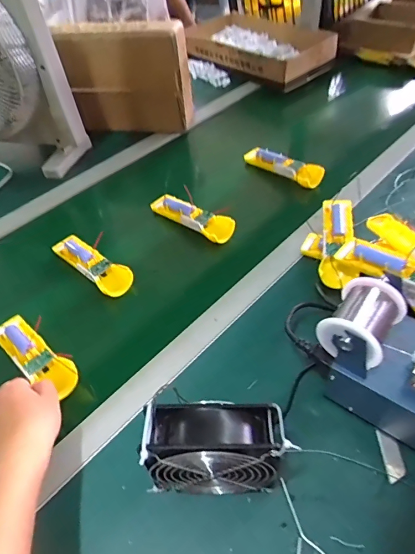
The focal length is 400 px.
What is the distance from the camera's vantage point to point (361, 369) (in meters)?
0.413

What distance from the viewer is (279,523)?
1.275 ft

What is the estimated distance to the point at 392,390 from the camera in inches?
15.76

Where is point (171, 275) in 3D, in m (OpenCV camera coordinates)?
(-0.069, -0.003, 0.764)

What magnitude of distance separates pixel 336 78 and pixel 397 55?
0.195m

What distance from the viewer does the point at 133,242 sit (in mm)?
1036

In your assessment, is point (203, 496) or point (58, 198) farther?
point (58, 198)

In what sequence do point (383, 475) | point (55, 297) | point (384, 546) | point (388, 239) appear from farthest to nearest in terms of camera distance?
point (55, 297) > point (388, 239) > point (383, 475) > point (384, 546)

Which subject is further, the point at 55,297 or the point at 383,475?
the point at 55,297

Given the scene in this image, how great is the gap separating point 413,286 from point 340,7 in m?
1.023

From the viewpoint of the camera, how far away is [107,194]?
986 mm

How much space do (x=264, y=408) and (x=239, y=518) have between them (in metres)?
0.127

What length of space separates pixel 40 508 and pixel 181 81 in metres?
0.786

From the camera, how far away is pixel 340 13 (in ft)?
3.684

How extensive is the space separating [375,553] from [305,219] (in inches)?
18.48

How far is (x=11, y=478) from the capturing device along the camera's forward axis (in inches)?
13.79

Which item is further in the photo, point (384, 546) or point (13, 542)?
point (384, 546)

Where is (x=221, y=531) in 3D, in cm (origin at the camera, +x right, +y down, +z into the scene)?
(1.3, 24.7, 39.1)

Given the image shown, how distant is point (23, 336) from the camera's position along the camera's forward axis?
53.3 cm

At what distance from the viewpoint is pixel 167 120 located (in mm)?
869

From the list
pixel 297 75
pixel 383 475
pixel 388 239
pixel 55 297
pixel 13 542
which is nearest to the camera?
pixel 13 542

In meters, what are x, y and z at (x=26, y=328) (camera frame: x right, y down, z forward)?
(-0.248, 0.071, 0.549)

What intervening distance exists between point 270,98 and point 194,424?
3.020 feet
